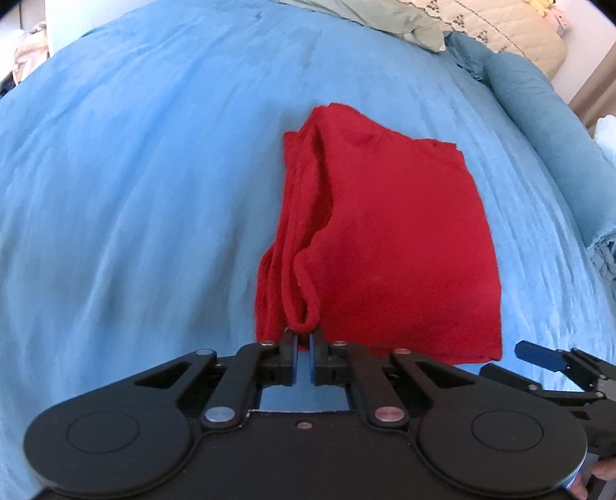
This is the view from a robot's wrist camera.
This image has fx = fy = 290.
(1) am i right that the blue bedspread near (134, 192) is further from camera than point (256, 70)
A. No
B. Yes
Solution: A
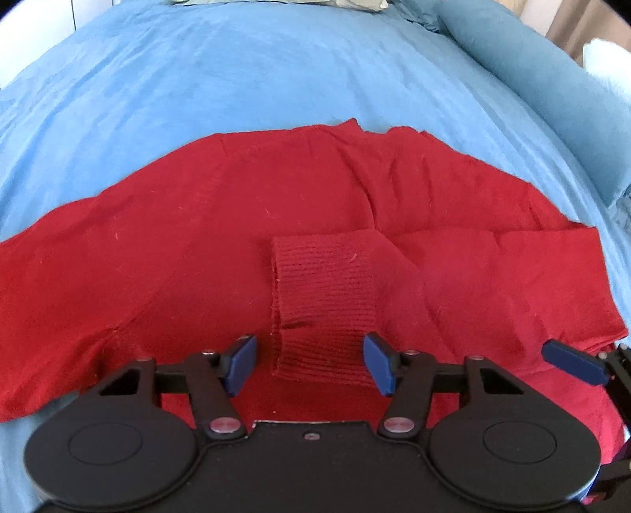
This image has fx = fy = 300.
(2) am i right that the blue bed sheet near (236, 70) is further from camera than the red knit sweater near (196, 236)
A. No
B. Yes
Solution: B
